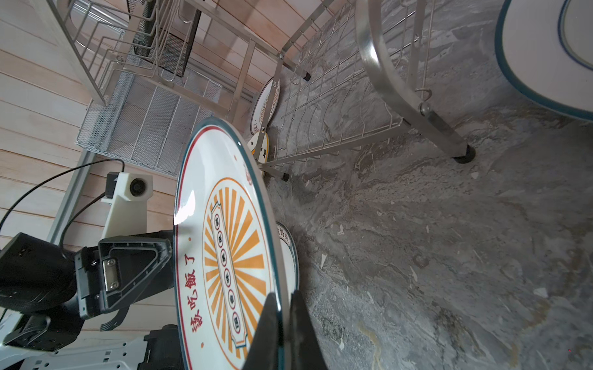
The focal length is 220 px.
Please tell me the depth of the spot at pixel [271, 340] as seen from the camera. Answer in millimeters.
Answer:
66 mm
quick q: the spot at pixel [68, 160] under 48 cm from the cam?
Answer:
No
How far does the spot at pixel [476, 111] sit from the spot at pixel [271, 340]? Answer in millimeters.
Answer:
252 mm
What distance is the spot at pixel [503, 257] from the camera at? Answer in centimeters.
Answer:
17.4 cm
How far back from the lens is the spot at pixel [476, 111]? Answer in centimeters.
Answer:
21.3 cm
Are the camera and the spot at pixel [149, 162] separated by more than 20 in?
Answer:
Yes
